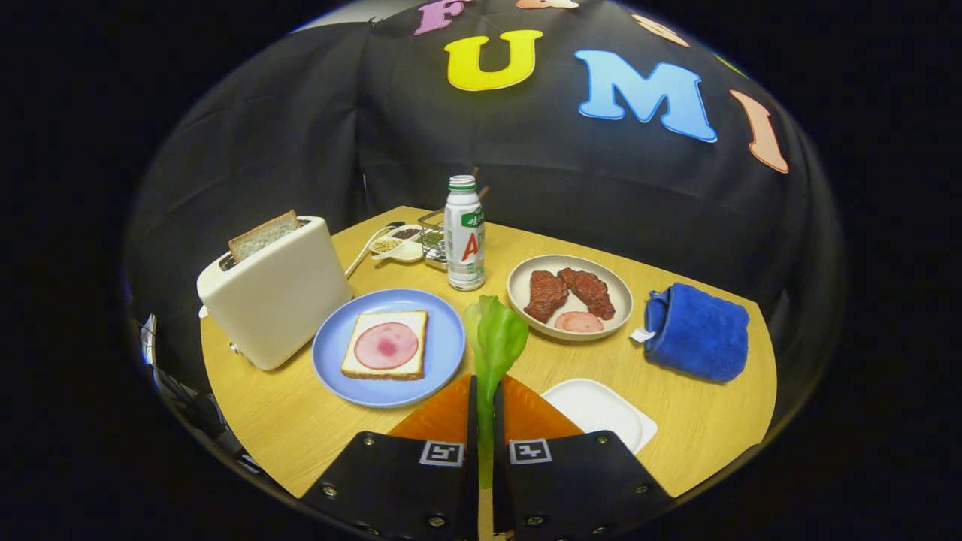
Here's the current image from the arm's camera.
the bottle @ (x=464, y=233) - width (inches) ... 2.4
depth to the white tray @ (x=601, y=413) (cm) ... 19.4
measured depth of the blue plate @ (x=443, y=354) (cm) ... 27.4
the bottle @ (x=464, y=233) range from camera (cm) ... 35.2
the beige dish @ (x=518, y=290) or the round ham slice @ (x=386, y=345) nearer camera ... round ham slice
